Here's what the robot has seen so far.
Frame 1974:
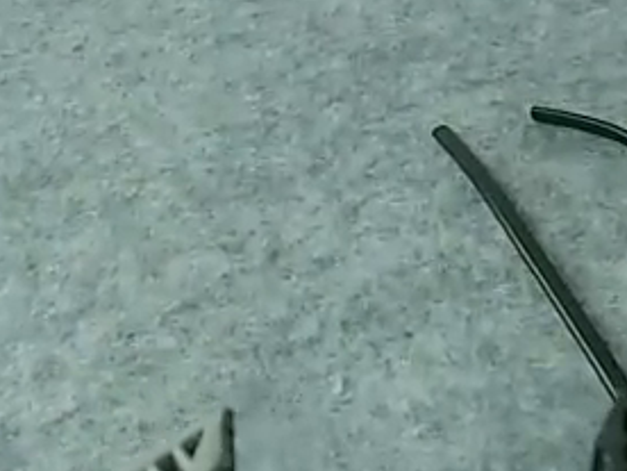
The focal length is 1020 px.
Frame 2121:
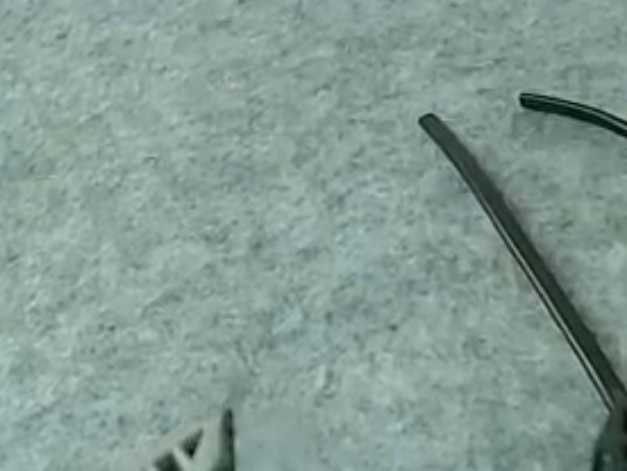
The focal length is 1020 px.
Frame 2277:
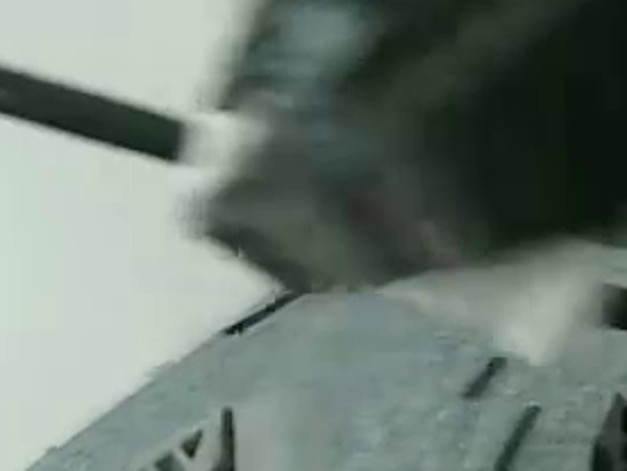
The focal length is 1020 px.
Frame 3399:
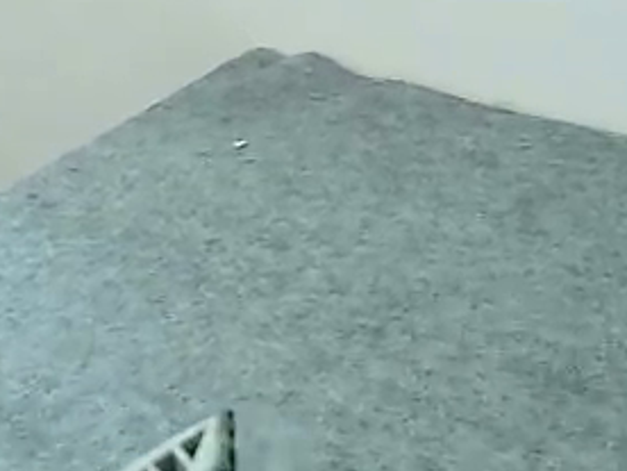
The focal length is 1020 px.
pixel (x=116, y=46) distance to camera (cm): 75.2
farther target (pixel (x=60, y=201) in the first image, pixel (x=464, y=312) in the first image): pixel (x=60, y=201) in the first image
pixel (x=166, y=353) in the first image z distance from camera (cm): 29.2
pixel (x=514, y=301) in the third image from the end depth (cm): 25.6
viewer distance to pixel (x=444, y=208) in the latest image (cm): 48.5
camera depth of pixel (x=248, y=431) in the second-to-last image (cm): 48.0
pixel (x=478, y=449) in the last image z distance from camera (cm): 35.1
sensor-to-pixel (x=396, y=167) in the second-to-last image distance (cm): 9.4
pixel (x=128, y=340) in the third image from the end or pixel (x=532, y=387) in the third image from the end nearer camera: pixel (x=532, y=387) in the third image from the end
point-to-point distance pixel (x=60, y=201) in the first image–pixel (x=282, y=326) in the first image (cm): 10.5
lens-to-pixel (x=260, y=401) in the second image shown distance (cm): 26.4
